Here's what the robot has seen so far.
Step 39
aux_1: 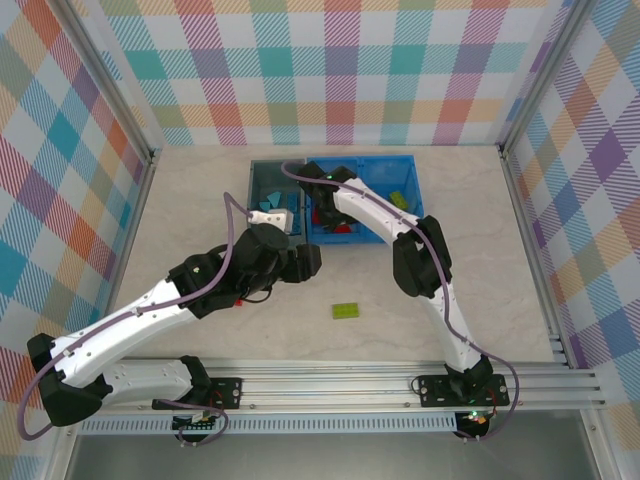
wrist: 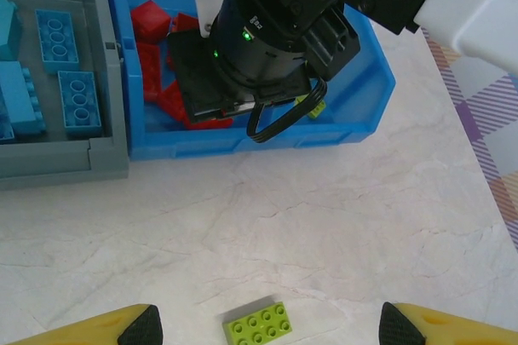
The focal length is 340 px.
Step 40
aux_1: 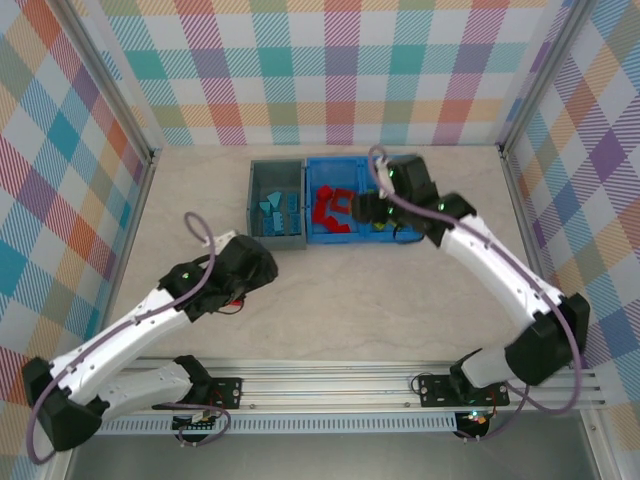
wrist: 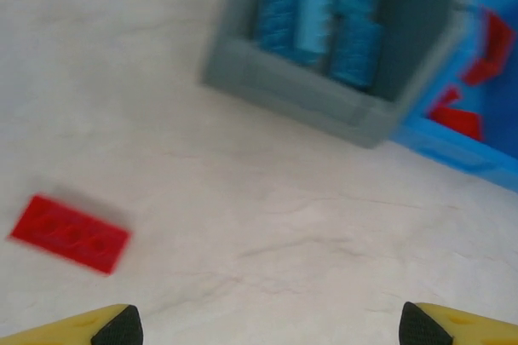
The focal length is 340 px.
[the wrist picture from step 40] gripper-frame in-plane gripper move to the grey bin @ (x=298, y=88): Right 22 mm, then up 36 mm.
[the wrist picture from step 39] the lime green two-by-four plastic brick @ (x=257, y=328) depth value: 329 mm.
